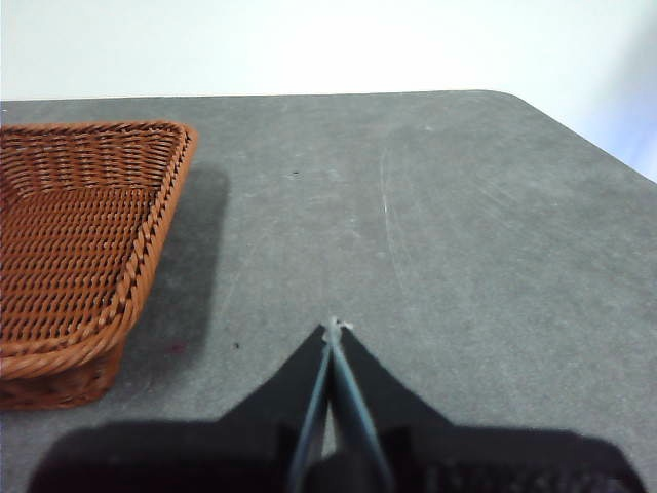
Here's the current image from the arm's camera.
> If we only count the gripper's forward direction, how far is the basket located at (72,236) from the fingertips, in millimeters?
Approximately 220 millimeters.
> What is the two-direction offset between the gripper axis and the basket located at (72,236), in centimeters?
Left 20.2 centimeters; down 5.1 centimeters.
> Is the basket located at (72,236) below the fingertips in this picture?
No.
